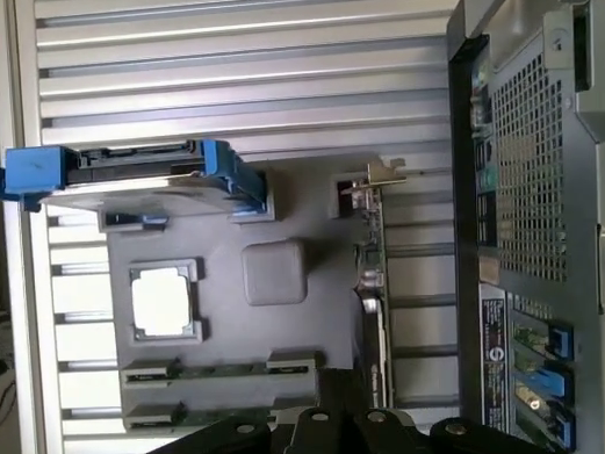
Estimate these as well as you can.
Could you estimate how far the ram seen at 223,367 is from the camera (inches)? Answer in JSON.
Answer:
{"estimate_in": 13.8}
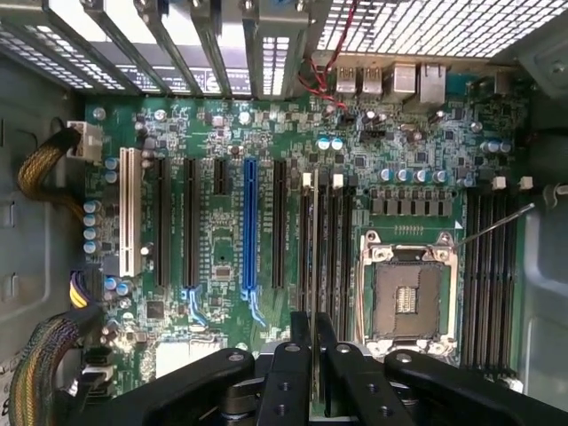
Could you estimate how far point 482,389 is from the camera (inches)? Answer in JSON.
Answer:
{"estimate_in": 3.3}
